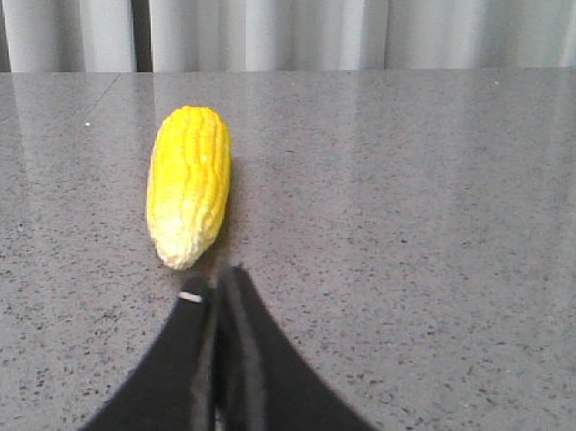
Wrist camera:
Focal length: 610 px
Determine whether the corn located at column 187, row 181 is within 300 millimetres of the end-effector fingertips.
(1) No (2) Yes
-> (2)
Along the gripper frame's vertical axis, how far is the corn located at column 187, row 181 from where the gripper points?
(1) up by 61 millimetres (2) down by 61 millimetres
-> (2)
